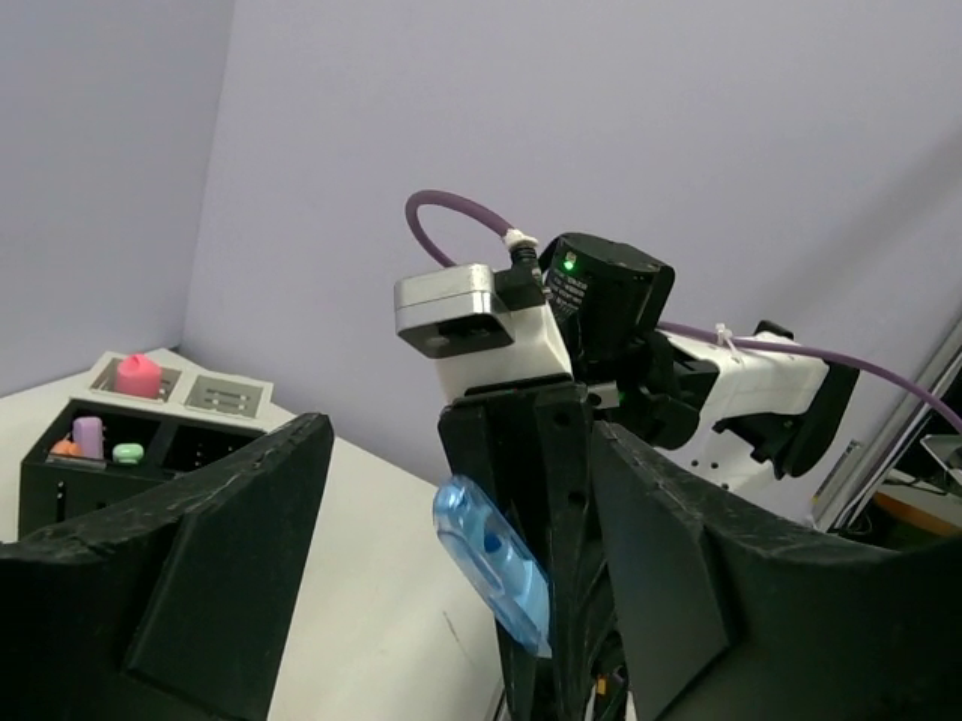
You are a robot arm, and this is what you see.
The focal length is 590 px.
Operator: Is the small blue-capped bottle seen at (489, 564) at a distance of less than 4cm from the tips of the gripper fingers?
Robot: no
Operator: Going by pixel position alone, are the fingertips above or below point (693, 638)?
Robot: above
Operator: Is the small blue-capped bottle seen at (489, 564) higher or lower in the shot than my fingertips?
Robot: lower
